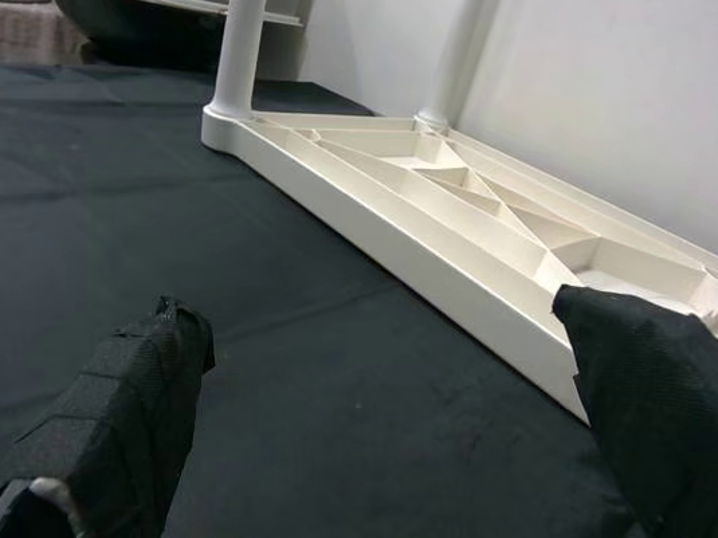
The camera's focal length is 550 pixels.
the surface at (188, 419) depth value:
0.090 m
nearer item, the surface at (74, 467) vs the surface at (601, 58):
The surface at (74, 467)
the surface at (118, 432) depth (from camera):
0.065 m
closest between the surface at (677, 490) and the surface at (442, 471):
The surface at (677, 490)
